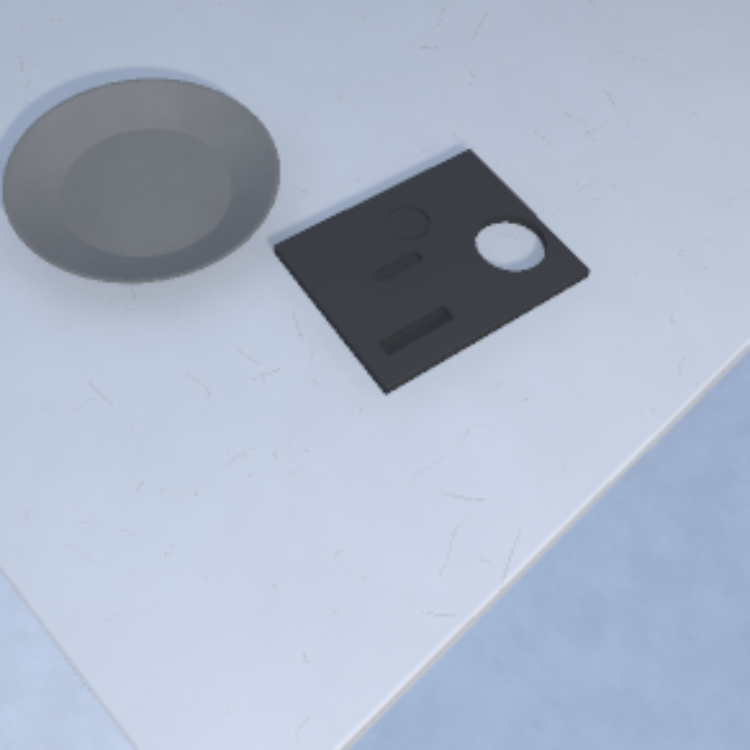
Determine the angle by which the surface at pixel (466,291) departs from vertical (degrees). 90
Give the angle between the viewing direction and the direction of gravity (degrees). 31
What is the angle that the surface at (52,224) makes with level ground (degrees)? 27
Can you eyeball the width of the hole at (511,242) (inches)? 2
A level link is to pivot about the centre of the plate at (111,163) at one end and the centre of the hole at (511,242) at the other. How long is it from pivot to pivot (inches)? 10
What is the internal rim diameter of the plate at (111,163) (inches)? 7
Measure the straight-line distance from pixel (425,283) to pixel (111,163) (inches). 9
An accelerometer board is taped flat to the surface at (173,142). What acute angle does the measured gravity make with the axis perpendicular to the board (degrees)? 2
